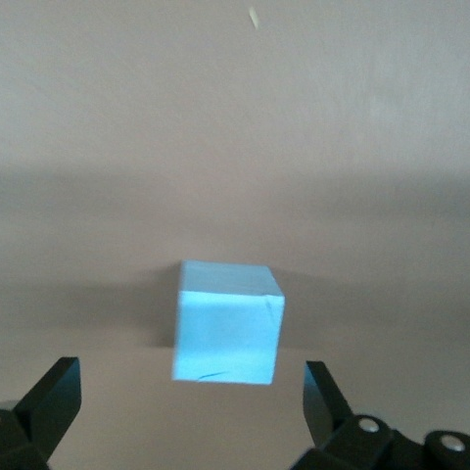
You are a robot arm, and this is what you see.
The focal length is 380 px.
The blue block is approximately 5.7 centimetres in width.
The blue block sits 20.5 centimetres from the camera.
